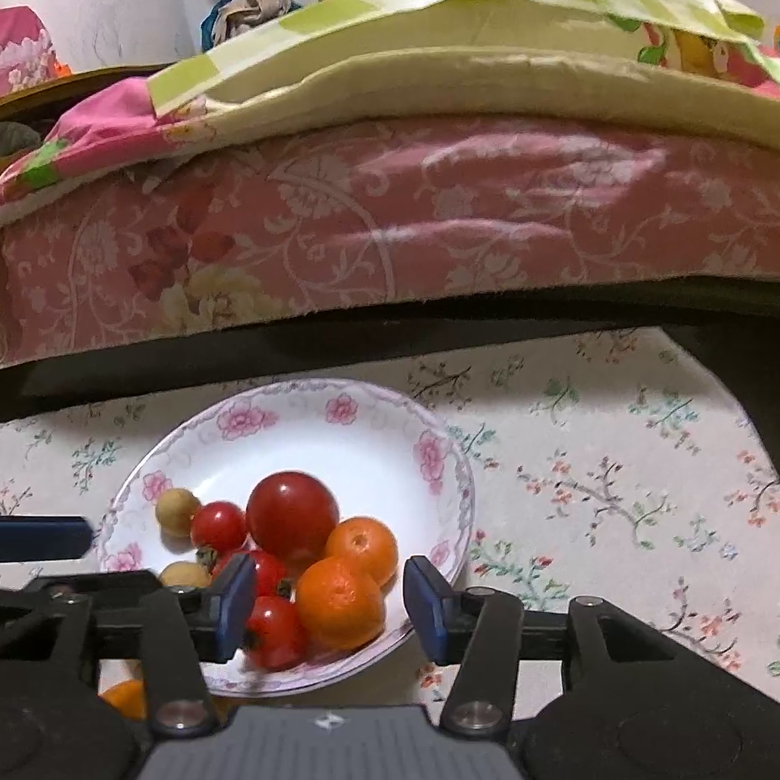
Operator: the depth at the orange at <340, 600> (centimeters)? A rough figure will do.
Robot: Approximately 17 cm.
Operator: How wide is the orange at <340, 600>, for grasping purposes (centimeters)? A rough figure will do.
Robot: Looks like 3 cm.
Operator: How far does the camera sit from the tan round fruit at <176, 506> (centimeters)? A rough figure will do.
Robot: Maybe 25 cm.
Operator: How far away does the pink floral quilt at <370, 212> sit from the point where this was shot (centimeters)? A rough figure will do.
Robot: 26 cm from the camera.
